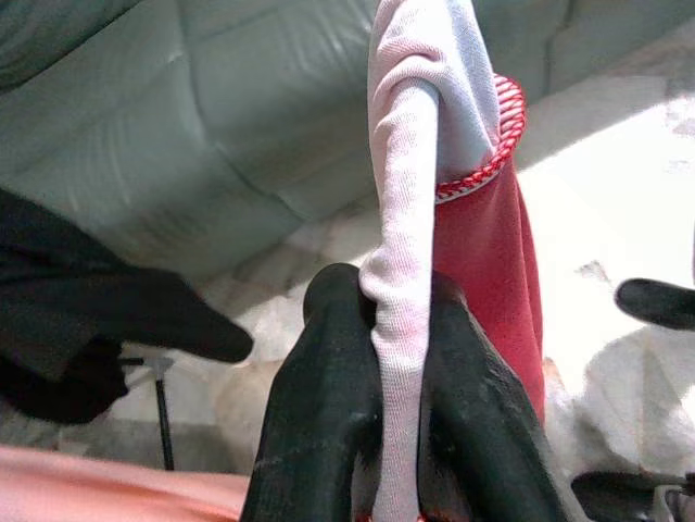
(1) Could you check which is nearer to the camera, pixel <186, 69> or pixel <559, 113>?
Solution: pixel <186, 69>
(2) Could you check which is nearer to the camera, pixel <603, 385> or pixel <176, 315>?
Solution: pixel <176, 315>
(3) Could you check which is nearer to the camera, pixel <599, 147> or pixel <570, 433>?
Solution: pixel <570, 433>
